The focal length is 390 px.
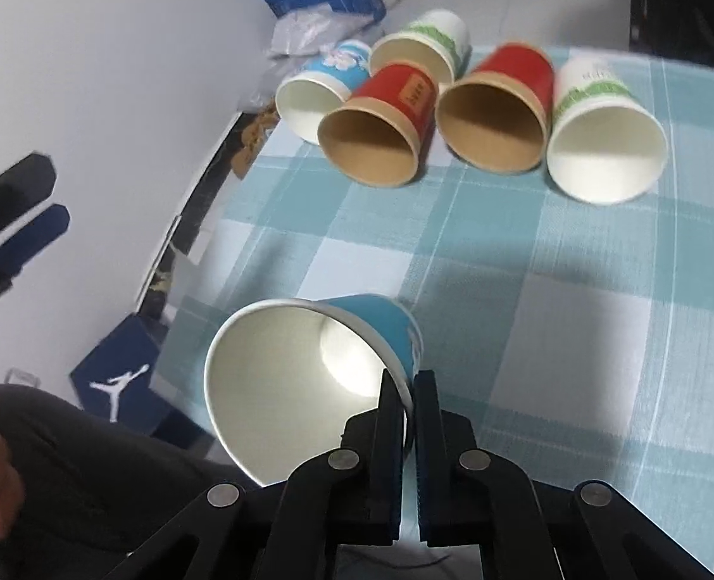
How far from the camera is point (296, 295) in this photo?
26.7cm

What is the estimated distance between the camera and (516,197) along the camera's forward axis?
0.227 metres

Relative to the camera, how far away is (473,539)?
63 millimetres

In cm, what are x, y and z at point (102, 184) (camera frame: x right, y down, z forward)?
(-66.3, -25.8, 82.1)

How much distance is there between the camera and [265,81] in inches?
42.33

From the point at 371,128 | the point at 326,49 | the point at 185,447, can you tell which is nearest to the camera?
the point at 371,128

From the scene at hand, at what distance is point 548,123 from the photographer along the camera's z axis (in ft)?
0.626

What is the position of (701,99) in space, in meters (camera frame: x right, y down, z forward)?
(0.259, -0.149, 0.185)

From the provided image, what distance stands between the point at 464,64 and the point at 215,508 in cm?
35.7

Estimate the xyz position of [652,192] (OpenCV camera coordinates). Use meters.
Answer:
(0.179, -0.060, 0.185)

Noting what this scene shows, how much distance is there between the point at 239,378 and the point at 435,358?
11.1 centimetres

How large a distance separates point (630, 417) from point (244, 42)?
1340 millimetres

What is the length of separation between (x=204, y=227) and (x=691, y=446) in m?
1.159

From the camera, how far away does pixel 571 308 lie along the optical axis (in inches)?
7.28

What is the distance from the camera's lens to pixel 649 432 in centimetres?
14.1

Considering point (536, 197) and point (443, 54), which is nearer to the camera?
point (536, 197)

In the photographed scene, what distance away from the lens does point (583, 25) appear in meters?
0.810

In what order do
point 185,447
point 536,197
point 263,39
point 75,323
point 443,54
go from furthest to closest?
point 263,39 > point 75,323 > point 185,447 > point 443,54 > point 536,197

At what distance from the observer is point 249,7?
1.003 m

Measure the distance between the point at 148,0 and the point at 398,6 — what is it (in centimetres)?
91.6

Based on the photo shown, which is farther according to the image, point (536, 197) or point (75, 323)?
point (75, 323)

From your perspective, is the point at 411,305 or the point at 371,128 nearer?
the point at 411,305

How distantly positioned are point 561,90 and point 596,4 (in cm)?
119.8
